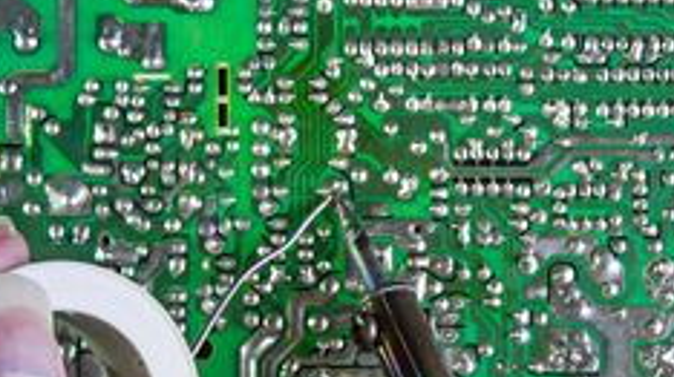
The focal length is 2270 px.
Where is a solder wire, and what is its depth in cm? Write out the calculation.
Pixel: (260, 269)
Edge pixels: (191, 349), (332, 191)
Apparent size = √((332 - 191)² + (349 - 191)²) = 212 px
True size ≈ 3.8 cm
Distance = focal length · true size / apparent size = 2270 · 3.8 / 212 = 40.7 cm
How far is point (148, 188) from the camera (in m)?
0.407
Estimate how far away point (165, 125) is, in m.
0.408
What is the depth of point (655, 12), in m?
0.410
